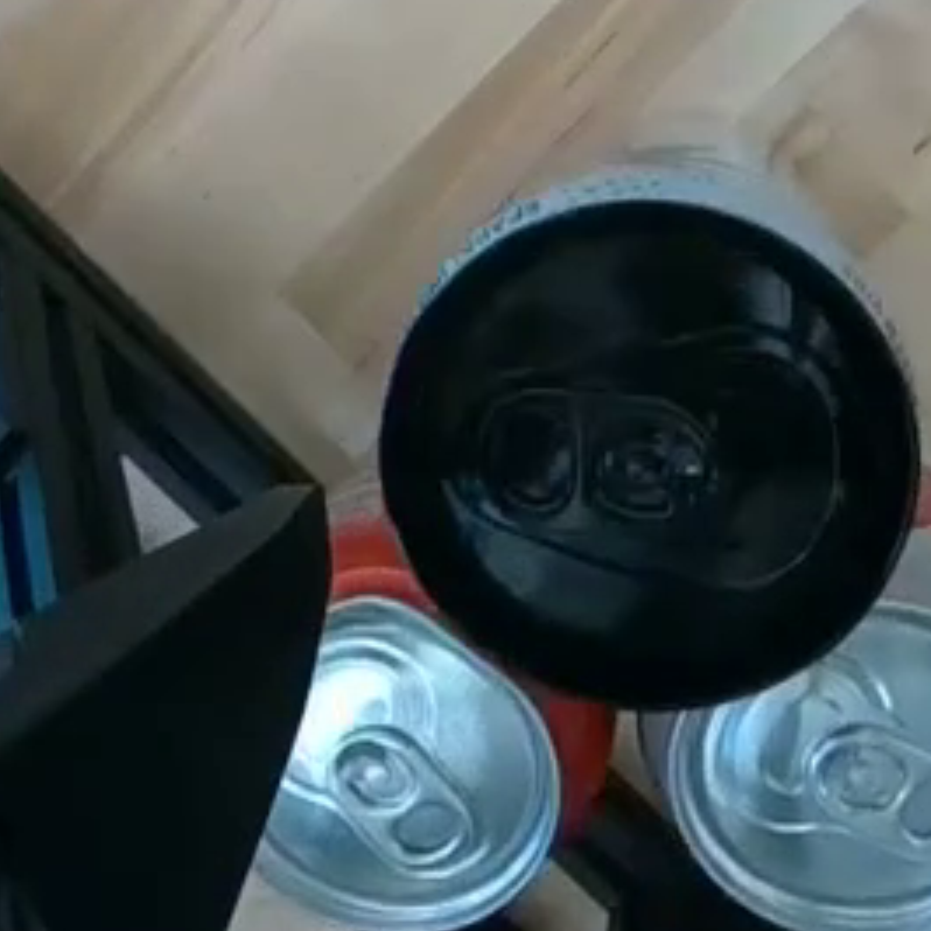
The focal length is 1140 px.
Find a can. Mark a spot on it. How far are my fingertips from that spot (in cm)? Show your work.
Where the fingertips would meet: pixel (720, 535), depth ≈ 11.0 cm
Can: pixel (649, 418), depth ≈ 11.4 cm
Forward = object depth - fingertip depth = 11.4 - 11.0 = 0.4 cm
Right of the fingertips ≈ -0.7 cm
Down from the fingertips ≈ -1.1 cm
Distance = sqrt(forward^2 + right^2 + down^2) = sqrt(0.4^2 + (-0.7)^2 + (-1.1)^2) = 1.4 cm
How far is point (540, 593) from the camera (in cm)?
12.0
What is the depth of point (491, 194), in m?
0.268
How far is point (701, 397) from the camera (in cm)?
11.3
